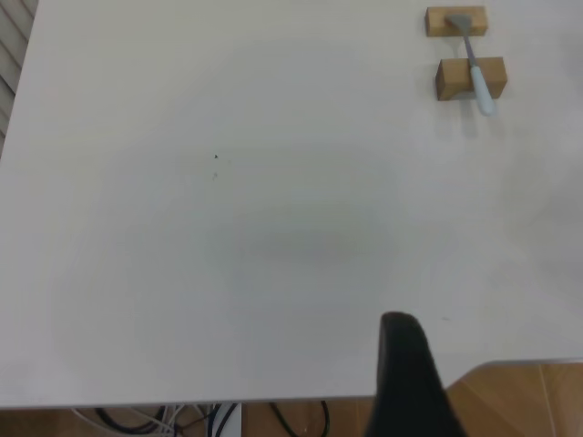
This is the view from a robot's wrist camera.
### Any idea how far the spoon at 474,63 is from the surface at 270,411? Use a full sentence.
The spoon at 474,63 and the surface at 270,411 are 93.0 centimeters apart.

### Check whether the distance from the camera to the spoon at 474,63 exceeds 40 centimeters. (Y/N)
Y.

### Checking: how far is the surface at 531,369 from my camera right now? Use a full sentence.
The distance between the lens and the surface at 531,369 is 123.7 centimeters.

